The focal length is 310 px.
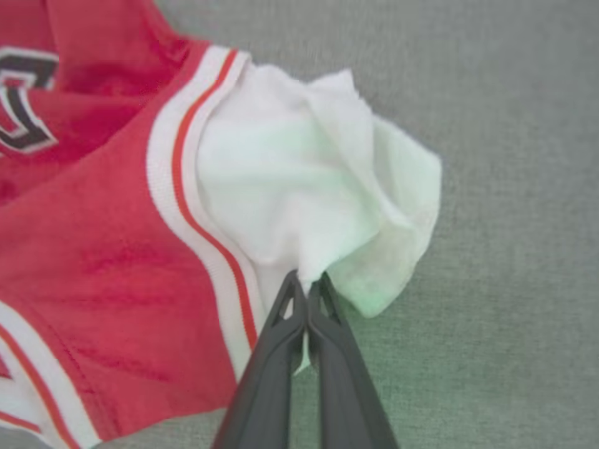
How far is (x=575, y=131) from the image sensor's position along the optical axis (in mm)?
160

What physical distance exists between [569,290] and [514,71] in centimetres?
11.8

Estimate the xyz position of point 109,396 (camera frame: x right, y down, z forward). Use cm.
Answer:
(-7.0, 6.4, 11.2)

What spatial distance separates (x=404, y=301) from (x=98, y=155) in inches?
5.56

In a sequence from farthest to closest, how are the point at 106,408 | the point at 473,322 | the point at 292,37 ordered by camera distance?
the point at 292,37 > the point at 473,322 > the point at 106,408

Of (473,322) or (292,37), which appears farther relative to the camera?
(292,37)

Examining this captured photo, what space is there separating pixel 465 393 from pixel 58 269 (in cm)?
17.6

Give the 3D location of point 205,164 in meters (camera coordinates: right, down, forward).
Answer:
(-0.035, -0.022, 0.116)

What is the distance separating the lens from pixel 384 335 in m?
0.135

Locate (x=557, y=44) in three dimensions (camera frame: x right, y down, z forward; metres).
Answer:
(0.149, -0.104, 0.173)

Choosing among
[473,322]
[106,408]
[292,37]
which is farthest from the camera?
[292,37]

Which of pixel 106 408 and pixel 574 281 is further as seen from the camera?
pixel 574 281

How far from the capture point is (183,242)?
0.120 meters

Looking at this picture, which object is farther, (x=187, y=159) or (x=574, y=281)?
(x=574, y=281)

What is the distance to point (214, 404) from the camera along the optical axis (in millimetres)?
118

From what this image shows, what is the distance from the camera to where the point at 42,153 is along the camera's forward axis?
0.416 ft

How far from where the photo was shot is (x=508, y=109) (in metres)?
0.160

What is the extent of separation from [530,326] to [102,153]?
0.651 ft

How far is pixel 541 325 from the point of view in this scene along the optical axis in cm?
13.9

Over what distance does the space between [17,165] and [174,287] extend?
88mm

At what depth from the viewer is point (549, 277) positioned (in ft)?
0.470

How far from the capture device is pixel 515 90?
16.3 cm

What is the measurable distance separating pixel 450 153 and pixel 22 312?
19.9 centimetres
